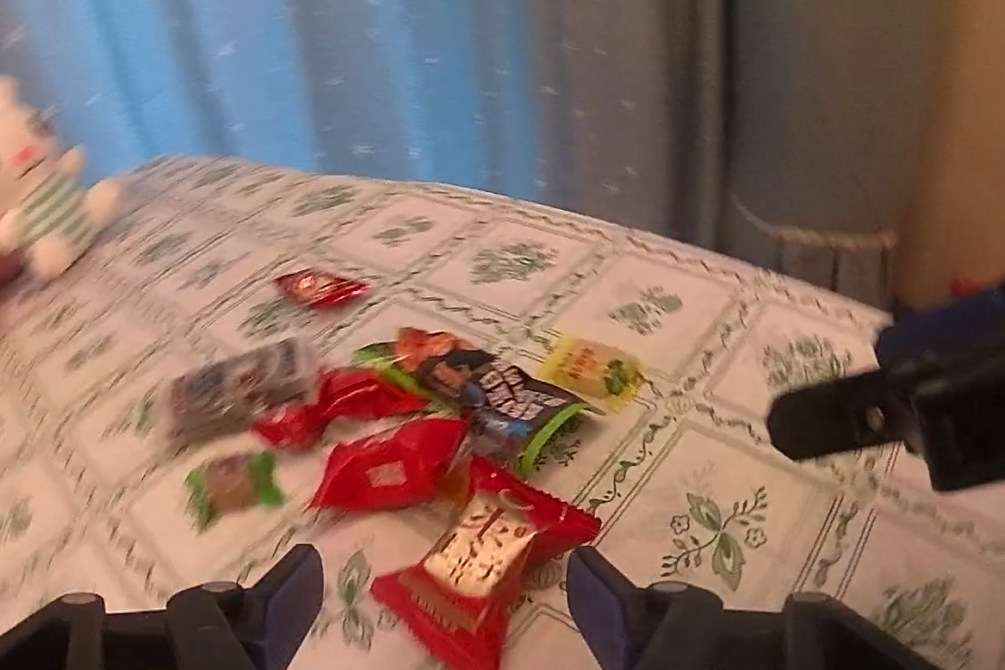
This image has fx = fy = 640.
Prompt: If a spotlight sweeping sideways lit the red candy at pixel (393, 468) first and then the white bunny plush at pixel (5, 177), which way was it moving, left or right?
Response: left

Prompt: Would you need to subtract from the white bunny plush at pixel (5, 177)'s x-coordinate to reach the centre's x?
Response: no

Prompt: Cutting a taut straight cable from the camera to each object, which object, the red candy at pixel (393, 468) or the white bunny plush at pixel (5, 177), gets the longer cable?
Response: the white bunny plush

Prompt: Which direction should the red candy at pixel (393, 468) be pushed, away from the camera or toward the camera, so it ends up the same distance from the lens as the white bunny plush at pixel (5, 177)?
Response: away from the camera

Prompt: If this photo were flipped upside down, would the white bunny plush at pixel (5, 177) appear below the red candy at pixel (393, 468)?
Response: yes

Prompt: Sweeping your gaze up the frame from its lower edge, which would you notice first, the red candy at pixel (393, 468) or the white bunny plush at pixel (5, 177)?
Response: the red candy

